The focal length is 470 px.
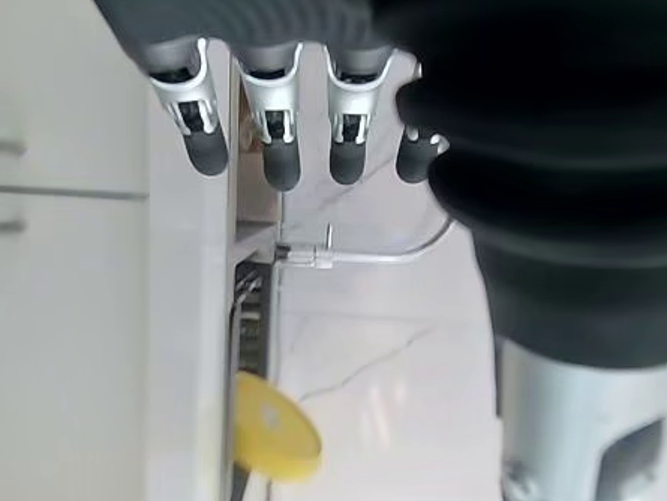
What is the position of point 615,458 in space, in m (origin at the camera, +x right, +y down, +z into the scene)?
(0.041, 0.030, 0.064)

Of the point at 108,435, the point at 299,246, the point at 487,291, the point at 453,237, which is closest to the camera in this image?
the point at 487,291

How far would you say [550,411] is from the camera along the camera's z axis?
2.49 inches

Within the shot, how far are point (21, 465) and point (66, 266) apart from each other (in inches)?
7.33

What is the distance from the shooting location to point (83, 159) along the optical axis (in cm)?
38.0

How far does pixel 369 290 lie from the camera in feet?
2.974

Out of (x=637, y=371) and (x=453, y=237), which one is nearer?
(x=637, y=371)

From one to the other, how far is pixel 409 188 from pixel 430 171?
2.745ft

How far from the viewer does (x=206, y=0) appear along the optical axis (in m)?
0.075

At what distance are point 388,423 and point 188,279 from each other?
71.2cm

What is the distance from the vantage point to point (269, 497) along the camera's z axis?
0.955 m

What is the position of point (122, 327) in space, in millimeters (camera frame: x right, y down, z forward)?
(-177, 65, 394)

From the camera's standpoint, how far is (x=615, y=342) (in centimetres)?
5.6

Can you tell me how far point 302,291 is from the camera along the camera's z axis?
910 millimetres

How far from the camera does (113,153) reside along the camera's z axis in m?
0.378

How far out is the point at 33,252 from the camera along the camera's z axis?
39.1cm

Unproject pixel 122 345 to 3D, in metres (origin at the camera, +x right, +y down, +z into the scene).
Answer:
(-0.178, 0.081, 0.396)

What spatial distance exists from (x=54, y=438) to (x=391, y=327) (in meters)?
0.619

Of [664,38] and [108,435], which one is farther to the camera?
[108,435]

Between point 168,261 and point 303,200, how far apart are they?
0.559 m

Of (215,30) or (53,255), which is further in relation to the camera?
(53,255)

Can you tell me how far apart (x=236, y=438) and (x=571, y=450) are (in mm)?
522

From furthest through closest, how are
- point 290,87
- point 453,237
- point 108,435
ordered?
1. point 453,237
2. point 108,435
3. point 290,87
